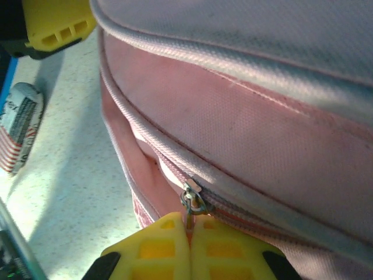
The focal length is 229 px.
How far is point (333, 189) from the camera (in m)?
0.07
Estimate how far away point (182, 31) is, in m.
0.07
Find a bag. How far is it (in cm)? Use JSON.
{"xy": [262, 117], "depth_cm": 7.6}
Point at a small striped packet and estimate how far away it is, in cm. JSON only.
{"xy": [20, 125], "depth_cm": 34.2}
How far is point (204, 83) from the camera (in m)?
0.09
